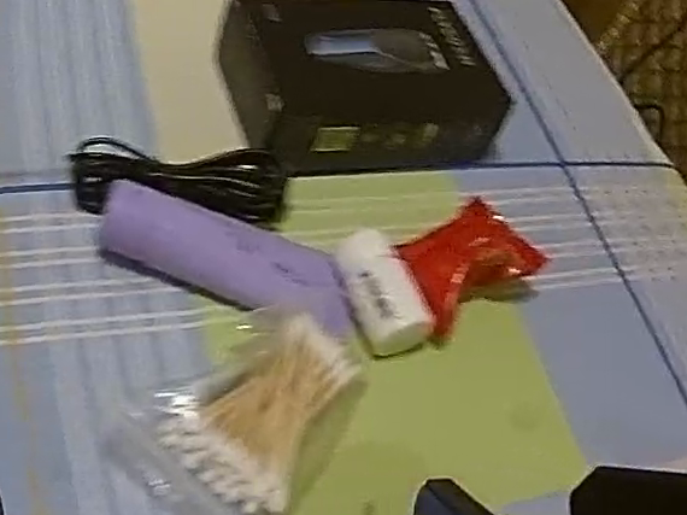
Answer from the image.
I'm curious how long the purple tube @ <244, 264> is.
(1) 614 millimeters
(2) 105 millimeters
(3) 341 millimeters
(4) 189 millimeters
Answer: (2)
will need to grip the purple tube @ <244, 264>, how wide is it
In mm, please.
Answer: 31 millimeters
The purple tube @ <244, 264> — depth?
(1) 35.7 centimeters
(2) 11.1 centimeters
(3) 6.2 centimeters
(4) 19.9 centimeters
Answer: (1)
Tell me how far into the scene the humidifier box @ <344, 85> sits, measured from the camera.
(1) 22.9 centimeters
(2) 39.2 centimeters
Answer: (2)
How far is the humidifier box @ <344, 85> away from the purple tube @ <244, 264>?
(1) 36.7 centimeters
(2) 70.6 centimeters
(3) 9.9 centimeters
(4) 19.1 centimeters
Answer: (3)
